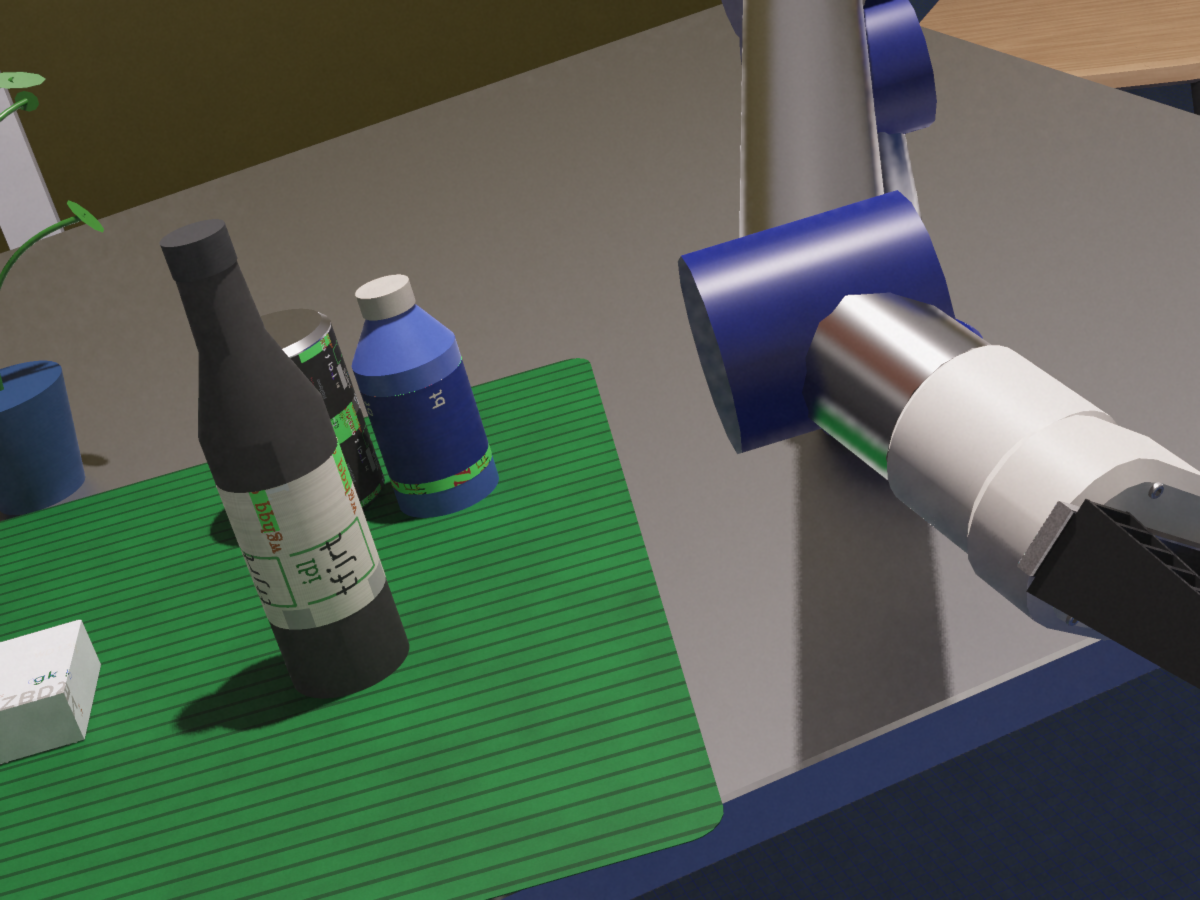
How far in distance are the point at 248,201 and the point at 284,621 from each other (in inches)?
35.21

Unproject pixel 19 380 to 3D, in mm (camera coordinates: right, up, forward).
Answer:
(-369, 44, 1232)

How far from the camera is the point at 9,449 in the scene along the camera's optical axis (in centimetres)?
120.3

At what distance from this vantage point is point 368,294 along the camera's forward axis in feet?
3.416

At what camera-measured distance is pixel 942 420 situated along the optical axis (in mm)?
595

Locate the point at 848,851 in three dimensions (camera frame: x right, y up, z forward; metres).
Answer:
(0.234, -0.379, 1.830)

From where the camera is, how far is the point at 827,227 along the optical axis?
653 mm

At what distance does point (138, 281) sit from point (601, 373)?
573 millimetres

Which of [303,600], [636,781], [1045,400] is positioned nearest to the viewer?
[1045,400]

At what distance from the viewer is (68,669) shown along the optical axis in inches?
37.89

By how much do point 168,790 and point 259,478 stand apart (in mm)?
152

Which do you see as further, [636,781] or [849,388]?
[636,781]

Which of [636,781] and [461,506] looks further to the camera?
[461,506]

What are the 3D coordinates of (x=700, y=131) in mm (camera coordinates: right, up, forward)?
(82, 260, 1583)

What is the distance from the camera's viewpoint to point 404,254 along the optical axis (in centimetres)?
149.7

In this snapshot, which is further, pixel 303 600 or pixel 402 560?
pixel 402 560

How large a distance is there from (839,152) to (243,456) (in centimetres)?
31.3

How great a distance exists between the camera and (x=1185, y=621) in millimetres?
508

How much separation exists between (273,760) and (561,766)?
0.487ft

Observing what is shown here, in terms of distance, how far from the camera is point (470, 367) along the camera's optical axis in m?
1.259

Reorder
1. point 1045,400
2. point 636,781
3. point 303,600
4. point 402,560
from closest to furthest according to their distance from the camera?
point 1045,400 → point 636,781 → point 303,600 → point 402,560

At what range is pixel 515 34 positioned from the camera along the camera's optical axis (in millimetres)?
4586

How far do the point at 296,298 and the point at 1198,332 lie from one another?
70.0 centimetres
